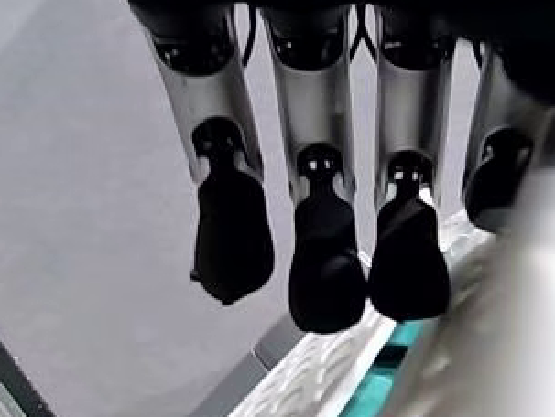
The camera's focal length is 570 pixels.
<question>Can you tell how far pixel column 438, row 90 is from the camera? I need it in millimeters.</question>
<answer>122 mm</answer>
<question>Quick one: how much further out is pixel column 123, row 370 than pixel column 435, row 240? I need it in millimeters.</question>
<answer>967 mm</answer>
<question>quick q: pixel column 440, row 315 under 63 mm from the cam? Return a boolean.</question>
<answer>False</answer>
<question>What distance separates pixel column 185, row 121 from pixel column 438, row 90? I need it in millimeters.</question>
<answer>53 mm</answer>
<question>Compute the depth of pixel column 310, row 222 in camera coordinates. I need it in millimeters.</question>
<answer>121 mm</answer>
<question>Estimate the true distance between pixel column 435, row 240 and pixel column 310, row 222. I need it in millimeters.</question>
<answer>27 mm</answer>
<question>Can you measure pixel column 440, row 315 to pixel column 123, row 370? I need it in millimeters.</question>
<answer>1054 mm</answer>
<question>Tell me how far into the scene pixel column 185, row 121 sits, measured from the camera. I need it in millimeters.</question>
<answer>125 mm</answer>
